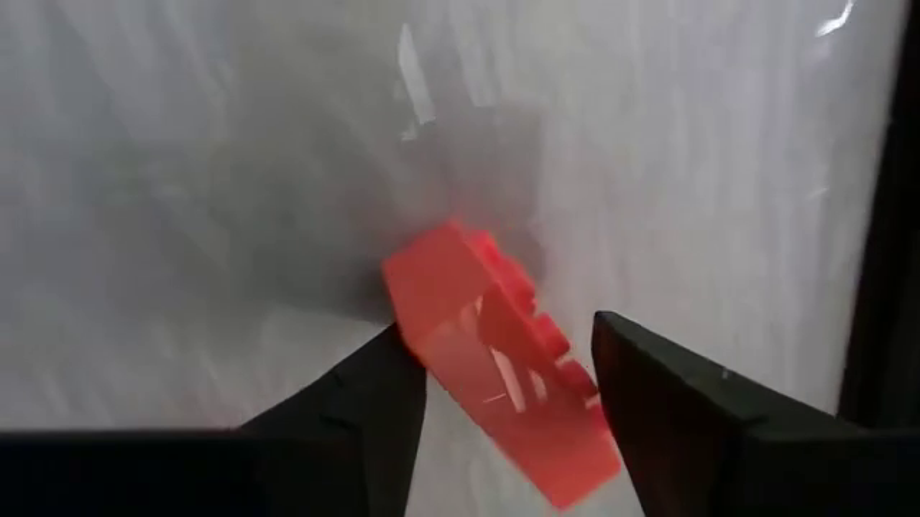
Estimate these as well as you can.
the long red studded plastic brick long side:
6.4 cm
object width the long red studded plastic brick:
2.3 cm
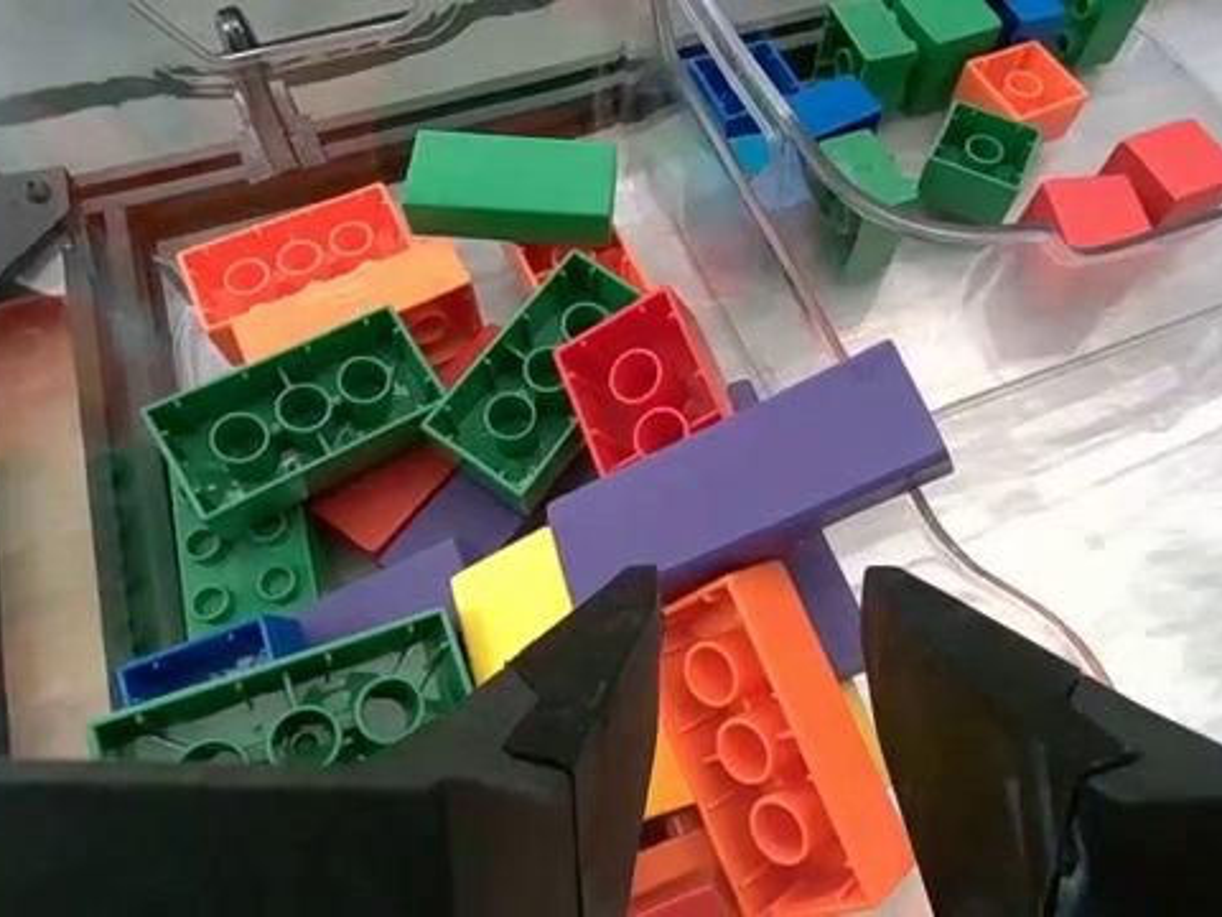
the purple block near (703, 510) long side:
7.4 cm
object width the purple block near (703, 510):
2.8 cm
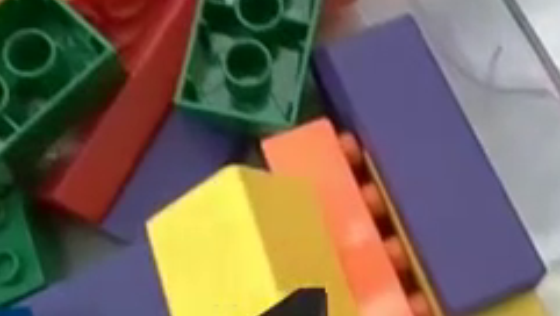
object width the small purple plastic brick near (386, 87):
2.6 cm
